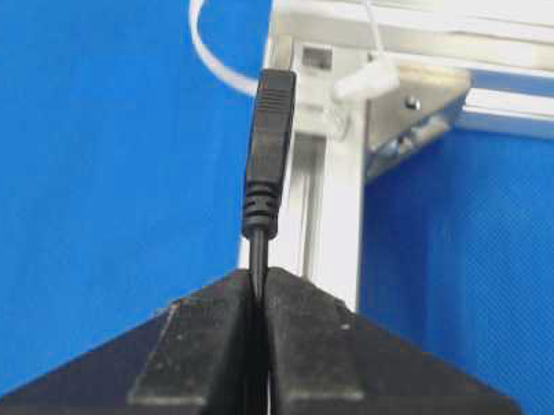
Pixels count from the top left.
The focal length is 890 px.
**What distance separates the spot at <153, 88> from the camera? No need to be exact.**
About 0.26 meters.

**Depth to the spot at <190, 59>, please. No need to be exact.**
About 0.26 meters.

**So which is further, the spot at <345, 70> or the spot at <135, 50>?**
The spot at <135, 50>.

**distance from camera to the spot at <4, 378>? No need to be exact.**
About 0.21 meters.

